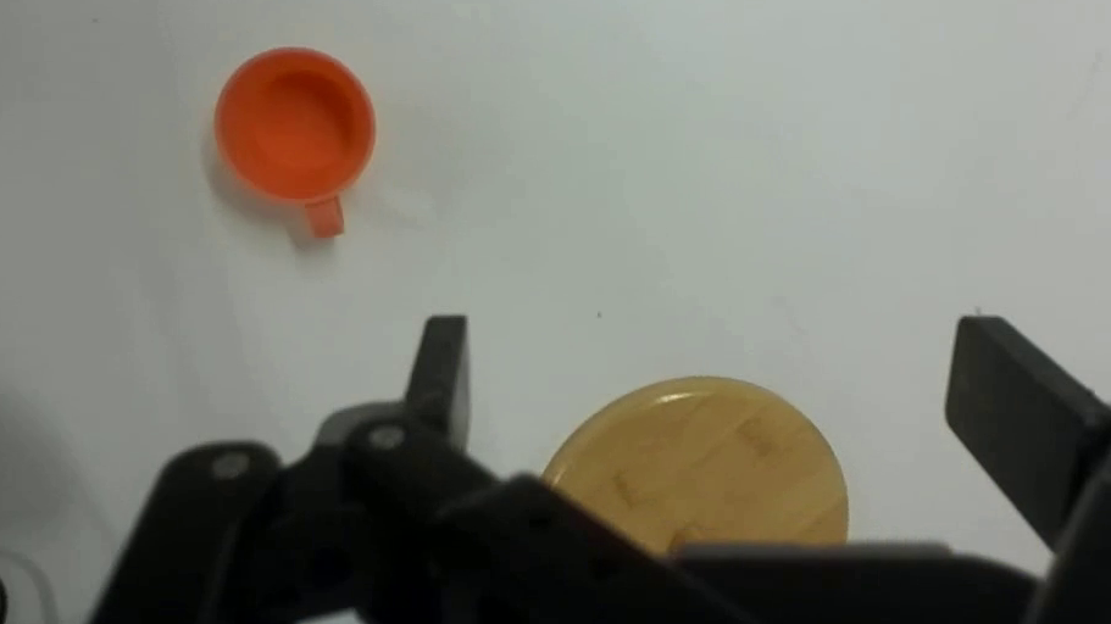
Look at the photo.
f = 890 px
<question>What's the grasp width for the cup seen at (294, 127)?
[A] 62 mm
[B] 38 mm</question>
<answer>[A] 62 mm</answer>
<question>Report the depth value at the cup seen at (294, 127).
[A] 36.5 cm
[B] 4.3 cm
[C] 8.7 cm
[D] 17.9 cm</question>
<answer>[A] 36.5 cm</answer>
